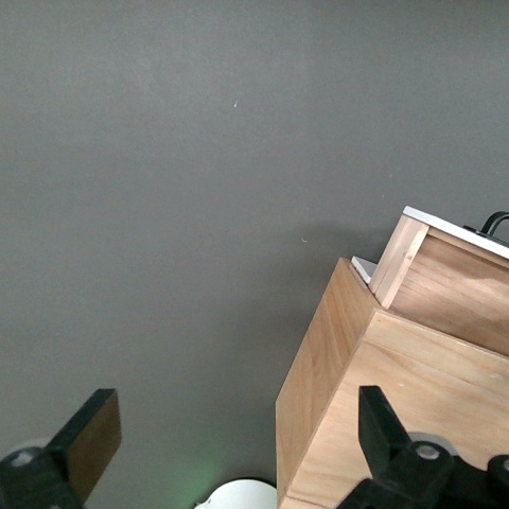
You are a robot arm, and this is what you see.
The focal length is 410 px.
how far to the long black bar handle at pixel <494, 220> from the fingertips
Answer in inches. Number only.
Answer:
14.2
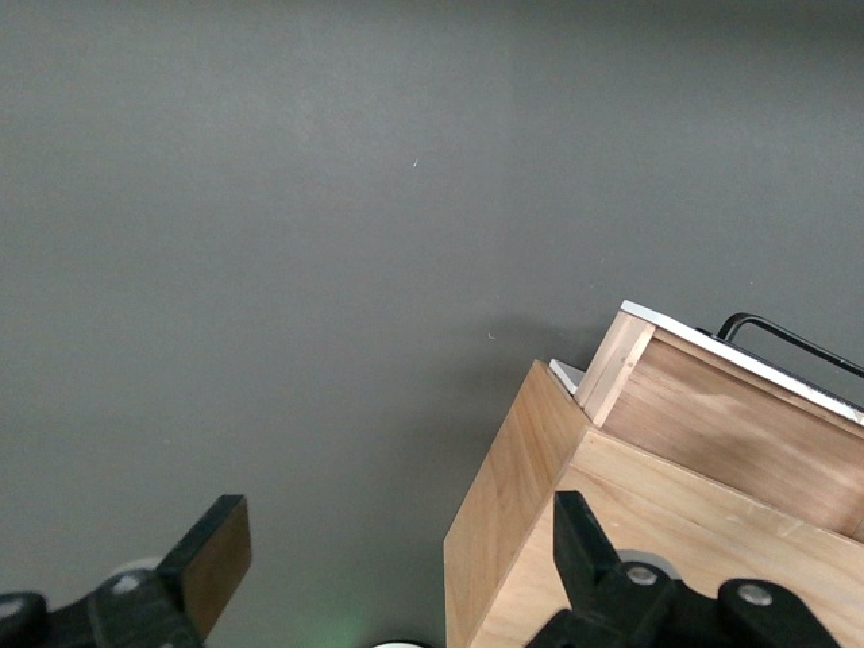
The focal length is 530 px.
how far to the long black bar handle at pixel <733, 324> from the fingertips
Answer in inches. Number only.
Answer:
14.8
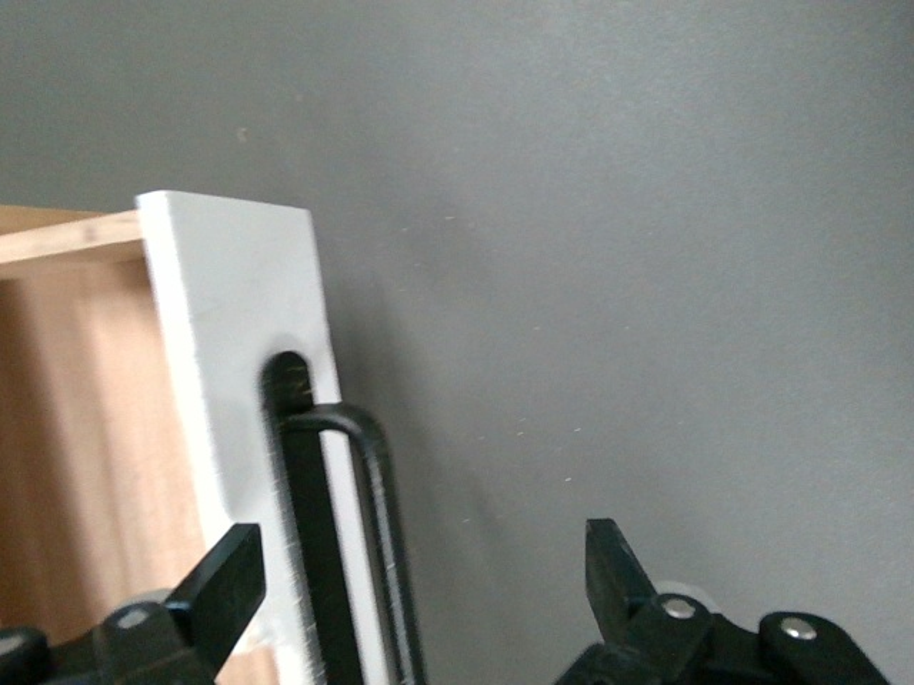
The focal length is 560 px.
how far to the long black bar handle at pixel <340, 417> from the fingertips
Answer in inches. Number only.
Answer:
2.2
